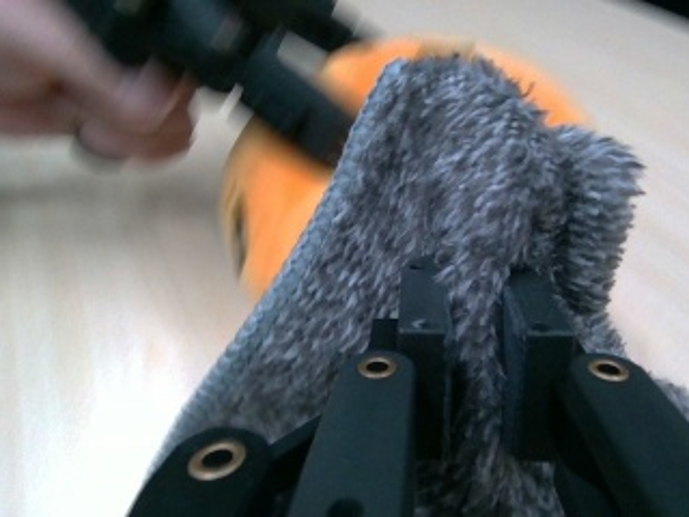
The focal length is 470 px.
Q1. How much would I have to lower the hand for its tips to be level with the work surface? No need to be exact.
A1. 3 inches

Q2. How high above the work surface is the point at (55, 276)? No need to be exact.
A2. 0 inches

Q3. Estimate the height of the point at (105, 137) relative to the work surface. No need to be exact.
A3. 3 inches

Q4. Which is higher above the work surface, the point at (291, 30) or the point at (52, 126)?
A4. the point at (291, 30)

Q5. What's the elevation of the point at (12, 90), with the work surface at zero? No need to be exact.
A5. 3 inches

